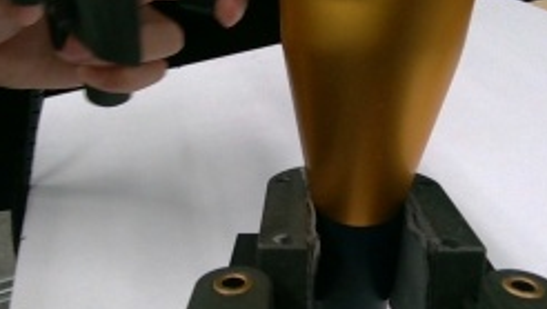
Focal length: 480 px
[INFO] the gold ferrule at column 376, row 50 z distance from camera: 62 millimeters.
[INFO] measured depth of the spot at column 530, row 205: 263 millimeters.
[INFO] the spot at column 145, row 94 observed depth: 451 millimeters.
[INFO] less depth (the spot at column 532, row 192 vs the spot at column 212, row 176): The spot at column 532, row 192.
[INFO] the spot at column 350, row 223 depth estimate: 81 millimeters.
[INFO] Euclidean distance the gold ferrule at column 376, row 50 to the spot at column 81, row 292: 249 millimeters.
